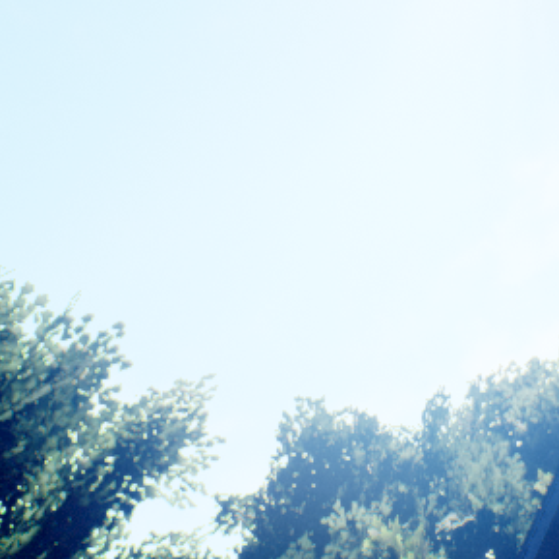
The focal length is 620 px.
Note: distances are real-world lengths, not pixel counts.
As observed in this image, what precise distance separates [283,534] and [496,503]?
1537cm

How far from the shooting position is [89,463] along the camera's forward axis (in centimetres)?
3352

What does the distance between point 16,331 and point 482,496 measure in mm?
31958

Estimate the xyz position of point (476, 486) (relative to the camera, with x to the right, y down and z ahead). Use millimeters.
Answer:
(14127, 13987, 43971)

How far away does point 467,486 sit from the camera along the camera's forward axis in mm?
44043

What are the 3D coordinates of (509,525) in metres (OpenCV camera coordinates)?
(16.74, 17.00, 44.88)

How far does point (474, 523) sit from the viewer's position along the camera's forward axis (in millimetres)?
45255

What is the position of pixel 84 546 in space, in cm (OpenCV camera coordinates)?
(-734, 1044, 2982)

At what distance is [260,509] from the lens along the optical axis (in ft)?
154

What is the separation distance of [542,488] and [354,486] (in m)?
34.4

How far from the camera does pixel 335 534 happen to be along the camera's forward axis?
4351cm

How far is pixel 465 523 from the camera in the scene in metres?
45.9

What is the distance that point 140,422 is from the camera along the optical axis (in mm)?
31683

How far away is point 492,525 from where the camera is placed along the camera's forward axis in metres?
47.3

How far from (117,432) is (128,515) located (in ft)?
16.0

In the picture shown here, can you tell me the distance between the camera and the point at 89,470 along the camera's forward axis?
32.3 m

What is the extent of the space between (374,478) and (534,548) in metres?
44.6
